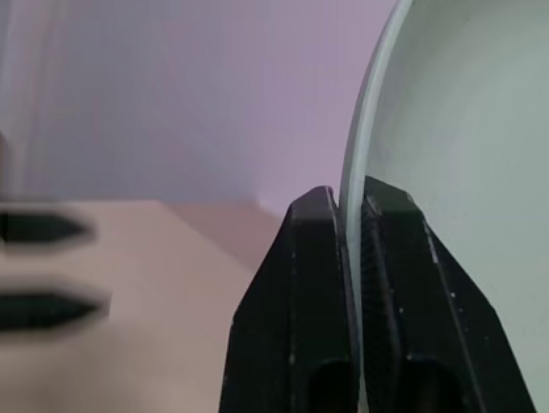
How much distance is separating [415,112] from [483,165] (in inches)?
0.94

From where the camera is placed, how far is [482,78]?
0.403 feet

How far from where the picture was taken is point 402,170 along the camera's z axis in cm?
11.1

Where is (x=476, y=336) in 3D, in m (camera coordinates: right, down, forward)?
(0.025, 0.016, 0.063)

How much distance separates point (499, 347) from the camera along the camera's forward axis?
6.3 cm

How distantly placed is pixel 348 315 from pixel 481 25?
9.0 centimetres

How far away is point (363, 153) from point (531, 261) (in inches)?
2.76

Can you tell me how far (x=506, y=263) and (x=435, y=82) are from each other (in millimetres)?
47

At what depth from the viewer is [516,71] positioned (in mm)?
127

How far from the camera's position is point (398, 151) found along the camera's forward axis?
110mm

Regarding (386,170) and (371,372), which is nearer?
(371,372)

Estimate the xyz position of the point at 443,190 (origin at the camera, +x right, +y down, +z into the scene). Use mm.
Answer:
(39, -4, 118)

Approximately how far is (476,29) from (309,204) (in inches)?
2.85

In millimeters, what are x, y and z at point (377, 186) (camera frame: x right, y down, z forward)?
(16, -3, 82)

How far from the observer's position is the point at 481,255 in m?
0.121

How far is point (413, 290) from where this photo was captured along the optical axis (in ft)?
0.217

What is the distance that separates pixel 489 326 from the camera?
0.064 metres

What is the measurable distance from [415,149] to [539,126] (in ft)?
0.133

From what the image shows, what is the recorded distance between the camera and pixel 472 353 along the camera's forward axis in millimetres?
62
